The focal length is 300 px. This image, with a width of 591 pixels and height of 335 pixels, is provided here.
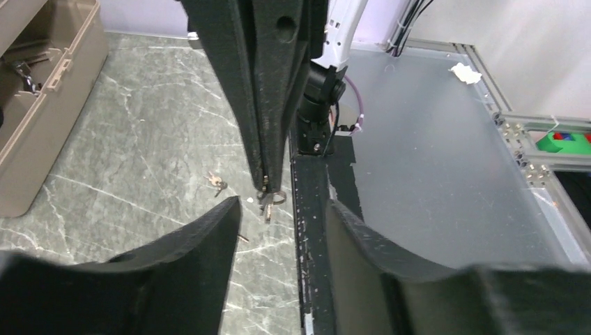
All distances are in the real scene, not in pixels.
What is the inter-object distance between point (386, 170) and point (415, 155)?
0.279 feet

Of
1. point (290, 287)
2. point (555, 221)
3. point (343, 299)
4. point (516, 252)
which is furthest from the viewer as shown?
point (555, 221)

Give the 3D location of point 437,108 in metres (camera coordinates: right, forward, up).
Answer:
(0.341, 0.717, 0.146)

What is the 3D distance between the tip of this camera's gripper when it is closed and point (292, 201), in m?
0.38

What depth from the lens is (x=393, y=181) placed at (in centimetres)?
57.8

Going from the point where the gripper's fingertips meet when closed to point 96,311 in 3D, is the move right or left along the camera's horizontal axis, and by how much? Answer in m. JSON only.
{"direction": "left", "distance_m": 0.028}

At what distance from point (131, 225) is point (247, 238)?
0.583 feet

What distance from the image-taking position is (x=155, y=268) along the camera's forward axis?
0.07 metres

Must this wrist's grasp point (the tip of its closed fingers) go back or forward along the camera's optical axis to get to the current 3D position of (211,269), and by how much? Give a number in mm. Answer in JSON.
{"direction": "back", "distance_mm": 43}

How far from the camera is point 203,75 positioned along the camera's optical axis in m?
0.66

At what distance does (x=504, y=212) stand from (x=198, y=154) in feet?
1.95

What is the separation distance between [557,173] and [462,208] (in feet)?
0.97

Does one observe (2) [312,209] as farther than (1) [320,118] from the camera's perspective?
No

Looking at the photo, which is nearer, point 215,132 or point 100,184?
point 100,184

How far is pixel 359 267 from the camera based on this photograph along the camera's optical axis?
0.08 metres

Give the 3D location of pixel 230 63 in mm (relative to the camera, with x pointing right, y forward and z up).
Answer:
(-26, 123, 44)

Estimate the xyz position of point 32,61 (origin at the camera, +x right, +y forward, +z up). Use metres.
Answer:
(-0.519, 0.589, 0.213)

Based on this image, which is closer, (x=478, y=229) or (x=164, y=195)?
(x=164, y=195)

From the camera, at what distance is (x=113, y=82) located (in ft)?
1.99

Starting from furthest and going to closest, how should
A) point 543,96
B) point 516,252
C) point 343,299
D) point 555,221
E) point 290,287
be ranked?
point 543,96
point 555,221
point 516,252
point 290,287
point 343,299

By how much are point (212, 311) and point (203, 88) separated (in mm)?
596

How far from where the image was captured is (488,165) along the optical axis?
642mm

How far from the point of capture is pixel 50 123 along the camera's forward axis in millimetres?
458

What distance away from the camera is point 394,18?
0.76m

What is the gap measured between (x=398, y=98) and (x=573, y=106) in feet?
3.16

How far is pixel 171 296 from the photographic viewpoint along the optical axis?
0.07 meters

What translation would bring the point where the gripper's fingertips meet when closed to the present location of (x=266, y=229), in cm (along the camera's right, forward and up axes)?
(-4.0, 33.9, -8.0)
